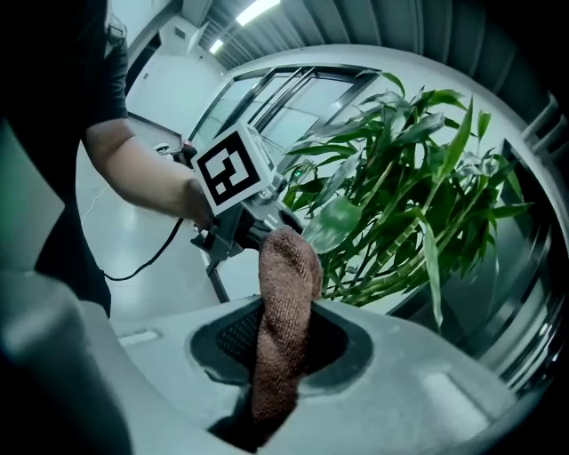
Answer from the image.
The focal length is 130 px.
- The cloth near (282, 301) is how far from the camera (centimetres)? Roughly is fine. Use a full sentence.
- From where the picture was taken, the cloth near (282, 301) is about 7 centimetres away.
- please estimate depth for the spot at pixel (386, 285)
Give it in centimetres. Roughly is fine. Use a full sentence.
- In camera coordinates, the spot at pixel (386, 285) has a depth of 25 centimetres.
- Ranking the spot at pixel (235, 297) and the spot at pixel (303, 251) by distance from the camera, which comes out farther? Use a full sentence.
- Comparing how far the spot at pixel (235, 297) and the spot at pixel (303, 251) are from the camera, the farther is the spot at pixel (235, 297).
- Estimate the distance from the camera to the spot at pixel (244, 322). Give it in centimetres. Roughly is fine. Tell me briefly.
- The depth of the spot at pixel (244, 322) is 7 centimetres.
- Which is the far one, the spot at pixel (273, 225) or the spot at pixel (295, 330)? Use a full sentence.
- Of the pair the spot at pixel (273, 225) and the spot at pixel (295, 330), the one farther out is the spot at pixel (273, 225).
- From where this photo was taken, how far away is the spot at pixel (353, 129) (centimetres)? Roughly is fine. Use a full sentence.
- The distance between the lens and the spot at pixel (353, 129) is 17 centimetres.
